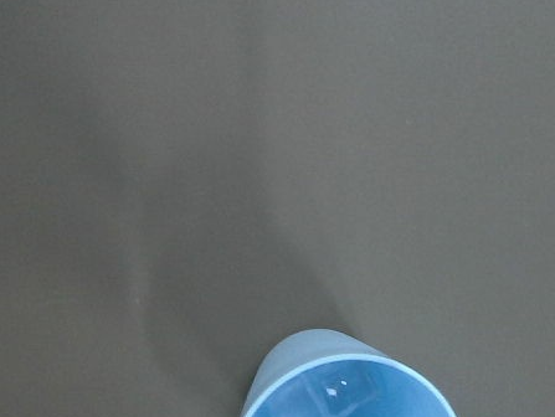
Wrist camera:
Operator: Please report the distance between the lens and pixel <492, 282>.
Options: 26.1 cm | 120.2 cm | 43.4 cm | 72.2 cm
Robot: 26.1 cm
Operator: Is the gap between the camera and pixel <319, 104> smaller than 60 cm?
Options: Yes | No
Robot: Yes
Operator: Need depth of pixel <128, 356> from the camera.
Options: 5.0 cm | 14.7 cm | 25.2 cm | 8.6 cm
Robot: 25.2 cm
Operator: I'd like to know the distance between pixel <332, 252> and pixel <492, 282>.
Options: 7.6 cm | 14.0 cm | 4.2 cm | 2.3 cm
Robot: 7.6 cm
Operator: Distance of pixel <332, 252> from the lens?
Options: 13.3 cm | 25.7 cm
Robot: 25.7 cm
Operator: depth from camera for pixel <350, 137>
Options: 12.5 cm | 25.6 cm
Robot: 25.6 cm
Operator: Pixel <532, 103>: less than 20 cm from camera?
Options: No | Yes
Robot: No
